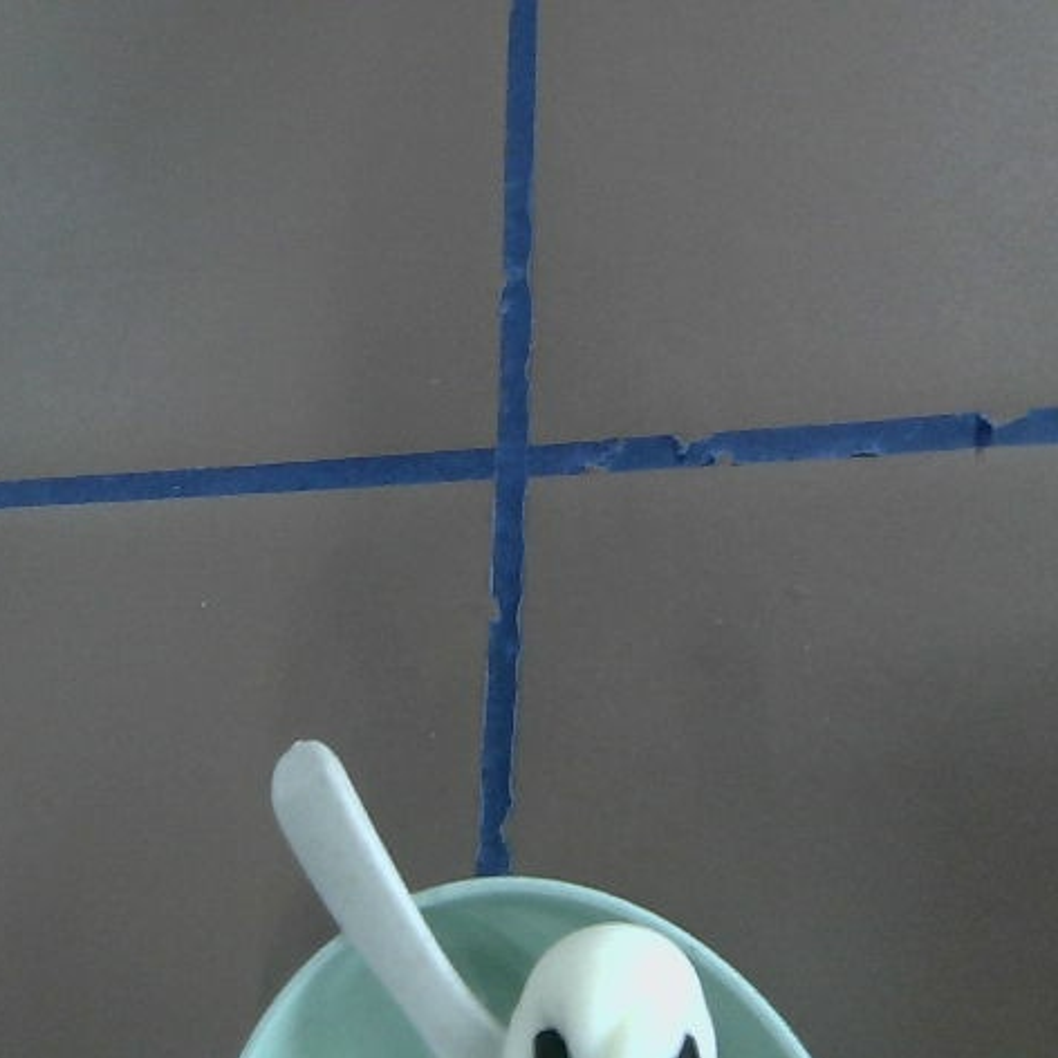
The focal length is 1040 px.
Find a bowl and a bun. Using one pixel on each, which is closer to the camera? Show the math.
Bowl: at (330, 1009), depth: about 22.9 cm
Bun: at (610, 1005), depth: about 17.7 cm
Compare the depths: 17.7 < 22.9
Answer: bun
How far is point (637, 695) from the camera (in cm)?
27.7
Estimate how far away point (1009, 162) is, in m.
0.285
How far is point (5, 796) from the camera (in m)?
0.328
